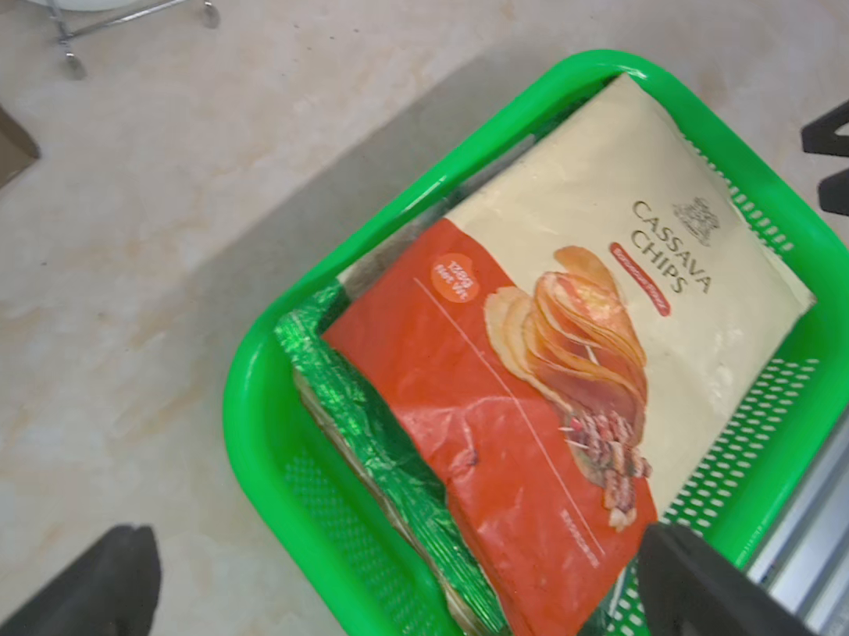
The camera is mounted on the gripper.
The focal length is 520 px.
[request] Fingertips to the cream-and-orange chips bag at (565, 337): how far?
[reply] 21.8cm
